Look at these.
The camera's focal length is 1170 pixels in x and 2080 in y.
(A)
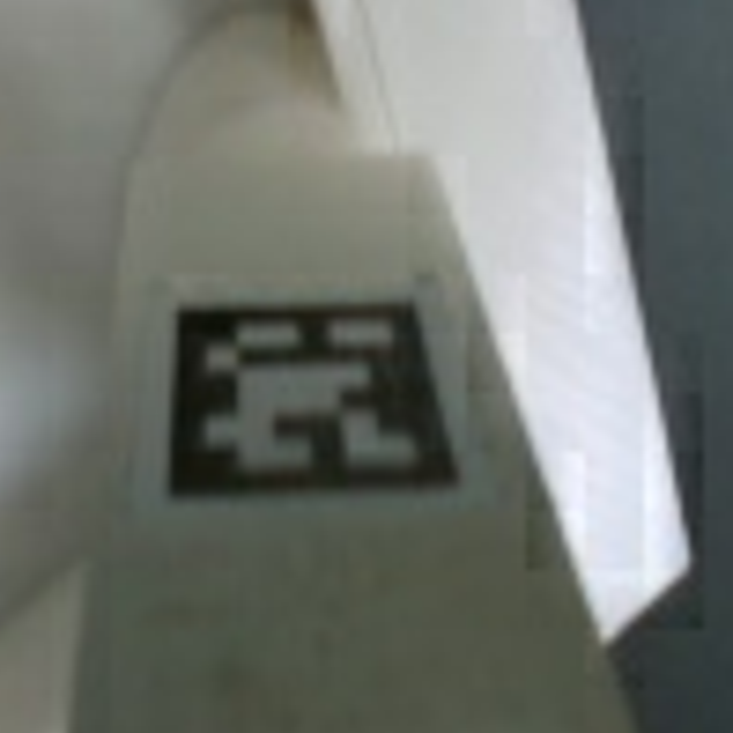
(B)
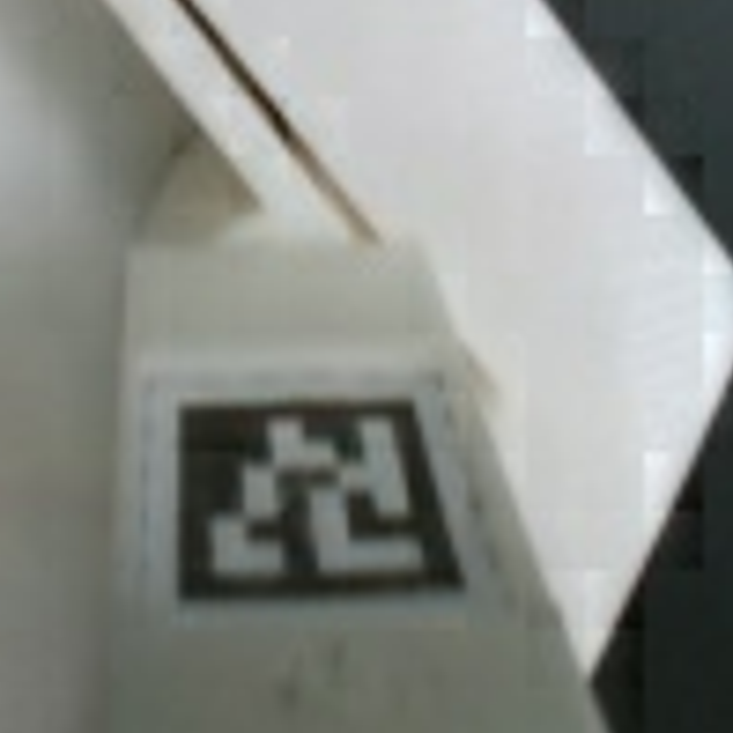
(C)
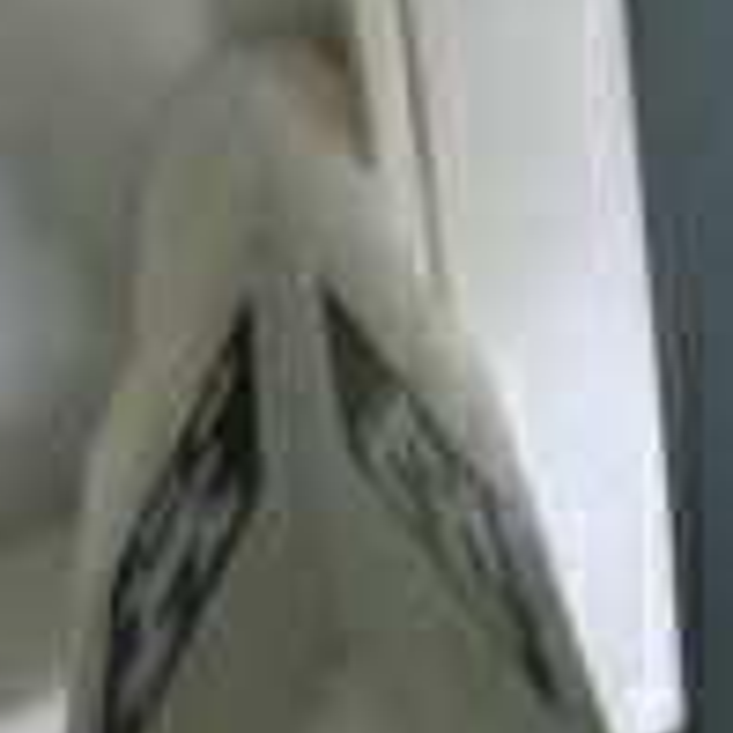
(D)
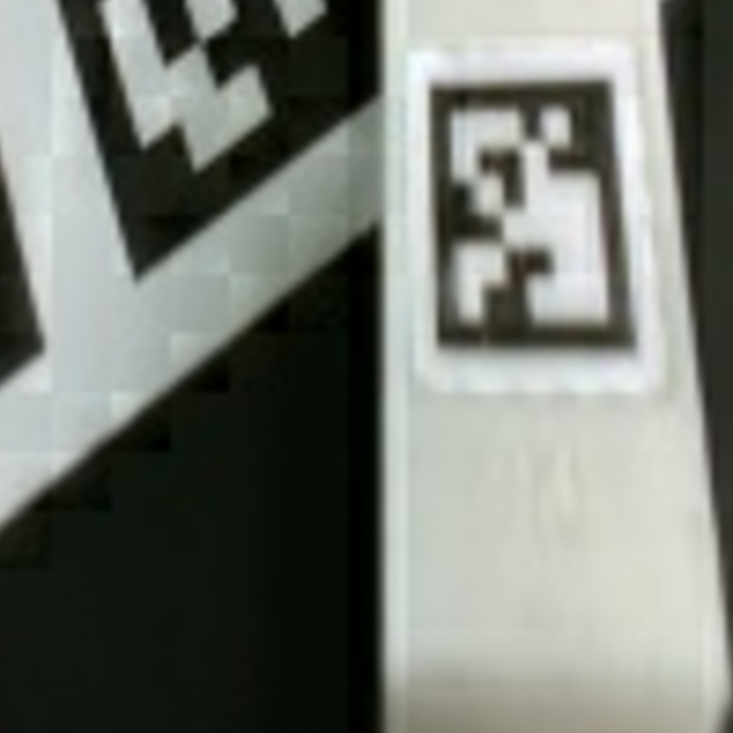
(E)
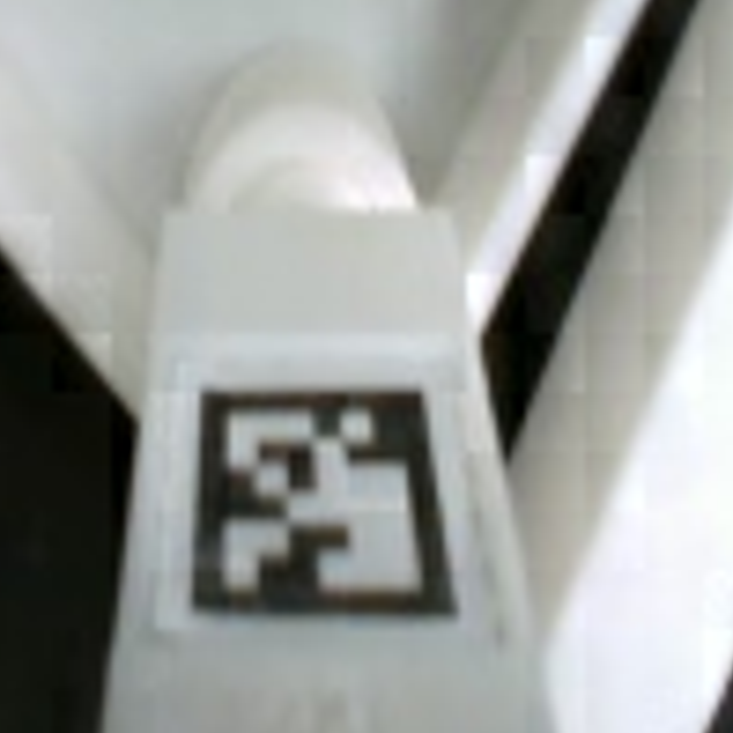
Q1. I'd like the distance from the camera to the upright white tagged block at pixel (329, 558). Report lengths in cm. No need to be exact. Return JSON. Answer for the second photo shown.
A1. {"result_cm": 8}

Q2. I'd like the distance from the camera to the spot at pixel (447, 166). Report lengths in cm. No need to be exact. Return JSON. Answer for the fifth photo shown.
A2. {"result_cm": 16}

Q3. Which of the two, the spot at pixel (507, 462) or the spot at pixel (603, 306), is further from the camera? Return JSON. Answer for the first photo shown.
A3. {"result": "spot at pixel (603, 306)"}

